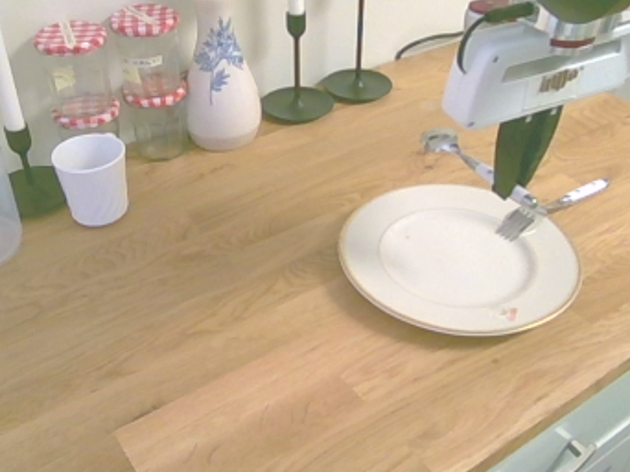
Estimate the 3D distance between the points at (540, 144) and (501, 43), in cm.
14.2
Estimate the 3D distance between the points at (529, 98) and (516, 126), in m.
0.03
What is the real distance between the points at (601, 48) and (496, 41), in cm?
12.6
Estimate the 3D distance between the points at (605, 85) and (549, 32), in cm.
11.9
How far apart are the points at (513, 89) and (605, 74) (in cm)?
11.0
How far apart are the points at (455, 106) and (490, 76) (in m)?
0.04
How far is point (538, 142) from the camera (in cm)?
65.4
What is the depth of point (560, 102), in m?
0.63
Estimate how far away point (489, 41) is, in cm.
55.3
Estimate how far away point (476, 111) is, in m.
0.58
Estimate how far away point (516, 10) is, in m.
0.56
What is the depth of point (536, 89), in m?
0.60
